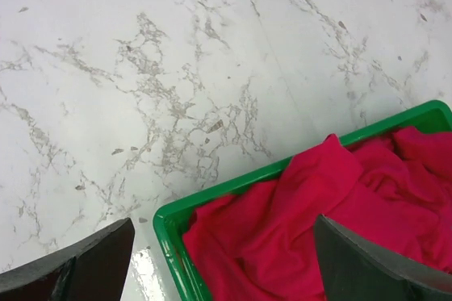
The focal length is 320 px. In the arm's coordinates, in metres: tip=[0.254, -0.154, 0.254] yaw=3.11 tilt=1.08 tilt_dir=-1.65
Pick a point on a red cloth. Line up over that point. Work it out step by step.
Red cloth: pixel (395, 190)
Where the gripper would land: (208, 241)
Error right in the picture ≈ 0.209 m
Error up in the picture ≈ 0.055 m
Picture right, in the arm's axes = (cos(yaw), sin(yaw)) = (cos(3.11), sin(3.11)) = (-1.000, 0.032)
Picture up, in the arm's axes = (-sin(yaw), cos(yaw)) = (-0.032, -1.000)
Move = error right · picture right + error up · picture up = 0.209 · (-1.000, 0.032) + 0.055 · (-0.032, -1.000) = (-0.211, -0.048) m
New position = tip + move = (0.254, -0.154) + (-0.211, -0.048) = (0.043, -0.202) m
Length of the move = √((-0.211)² + (-0.048)²) = 0.216 m
Lined up already (within 0.02 m)? 0.216 ≥ 0.02, so no
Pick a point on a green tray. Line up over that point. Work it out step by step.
Green tray: pixel (432, 116)
Where the gripper would land: (208, 241)
Error right in the picture ≈ 0.272 m
Error up in the picture ≈ 0.149 m
Picture right, in the arm's axes = (cos(yaw), sin(yaw)) = (cos(3.11), sin(3.11)) = (-1.000, 0.032)
Picture up, in the arm's axes = (-sin(yaw), cos(yaw)) = (-0.032, -1.000)
Move = error right · picture right + error up · picture up = 0.272 · (-1.000, 0.032) + 0.149 · (-0.032, -1.000) = (-0.277, -0.140) m
New position = tip + move = (0.254, -0.154) + (-0.277, -0.140) = (-0.023, -0.294) m
Length of the move = √((-0.277)² + (-0.140)²) = 0.310 m
Lined up already (within 0.02 m)? 0.310 ≥ 0.02, so no
